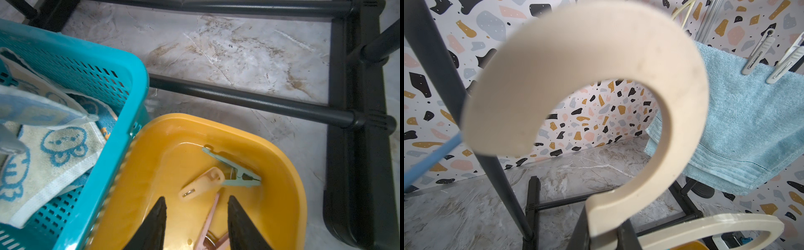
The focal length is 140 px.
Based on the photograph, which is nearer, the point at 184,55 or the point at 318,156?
the point at 318,156

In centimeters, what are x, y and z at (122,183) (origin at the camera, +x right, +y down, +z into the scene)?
(-7.1, 5.3, 13.3)

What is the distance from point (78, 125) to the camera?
0.675 feet

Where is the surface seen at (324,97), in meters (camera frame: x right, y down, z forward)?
(0.173, -0.034, 0.190)

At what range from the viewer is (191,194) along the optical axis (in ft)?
0.592

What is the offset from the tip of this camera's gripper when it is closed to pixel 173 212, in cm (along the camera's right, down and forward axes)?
(-3.1, 5.5, 8.3)

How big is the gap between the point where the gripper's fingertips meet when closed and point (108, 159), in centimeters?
7.0

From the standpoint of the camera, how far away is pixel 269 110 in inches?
6.76

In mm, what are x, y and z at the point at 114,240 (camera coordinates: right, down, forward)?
(-86, 113, 145)

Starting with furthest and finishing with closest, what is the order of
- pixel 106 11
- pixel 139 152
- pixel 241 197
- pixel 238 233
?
pixel 106 11
pixel 241 197
pixel 139 152
pixel 238 233

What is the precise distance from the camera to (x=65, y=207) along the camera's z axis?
0.651 ft

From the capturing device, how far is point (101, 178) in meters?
0.099

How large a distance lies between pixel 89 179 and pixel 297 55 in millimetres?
287

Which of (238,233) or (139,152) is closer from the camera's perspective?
(238,233)

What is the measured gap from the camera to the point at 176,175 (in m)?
0.190

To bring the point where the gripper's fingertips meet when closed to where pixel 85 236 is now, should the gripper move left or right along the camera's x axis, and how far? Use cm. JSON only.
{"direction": "left", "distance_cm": 7.6}

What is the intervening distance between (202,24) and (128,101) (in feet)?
0.717

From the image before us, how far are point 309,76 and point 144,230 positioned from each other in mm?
255

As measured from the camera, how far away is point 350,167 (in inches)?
5.82

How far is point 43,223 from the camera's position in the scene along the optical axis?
19.6 cm

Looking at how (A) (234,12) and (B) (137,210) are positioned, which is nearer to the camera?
(B) (137,210)

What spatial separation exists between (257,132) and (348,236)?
12.4cm

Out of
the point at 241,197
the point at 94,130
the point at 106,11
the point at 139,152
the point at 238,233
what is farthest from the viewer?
the point at 106,11

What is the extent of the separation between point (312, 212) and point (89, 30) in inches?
18.76

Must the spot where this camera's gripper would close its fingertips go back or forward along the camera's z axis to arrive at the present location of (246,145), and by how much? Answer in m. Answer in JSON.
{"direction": "forward", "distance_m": 0.048}

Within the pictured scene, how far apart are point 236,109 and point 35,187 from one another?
0.858ft

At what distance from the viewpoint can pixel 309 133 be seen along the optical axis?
18.1 centimetres
